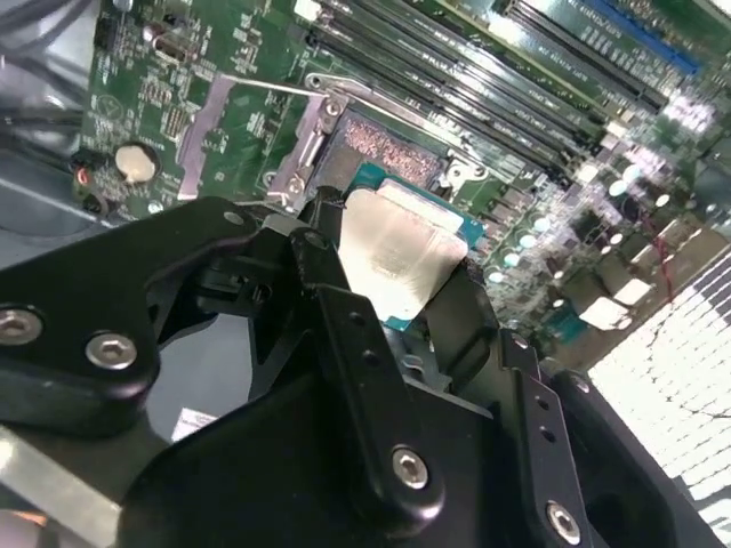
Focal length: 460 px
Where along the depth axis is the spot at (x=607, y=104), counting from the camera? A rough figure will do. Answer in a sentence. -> That's 0.21 m.
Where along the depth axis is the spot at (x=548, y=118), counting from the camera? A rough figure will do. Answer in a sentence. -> That's 0.22 m.
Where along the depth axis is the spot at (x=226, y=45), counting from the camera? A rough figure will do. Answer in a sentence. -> That's 0.20 m.
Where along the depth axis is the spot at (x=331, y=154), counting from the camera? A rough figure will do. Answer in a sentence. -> That's 0.23 m.
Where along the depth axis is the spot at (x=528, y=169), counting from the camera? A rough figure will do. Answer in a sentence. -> That's 0.24 m.
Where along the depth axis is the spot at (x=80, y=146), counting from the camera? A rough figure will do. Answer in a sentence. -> That's 0.23 m.
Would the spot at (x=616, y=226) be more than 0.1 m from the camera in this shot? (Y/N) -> Y
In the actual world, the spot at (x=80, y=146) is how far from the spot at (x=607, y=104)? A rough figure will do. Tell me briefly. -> About 0.26 m, straight-line.
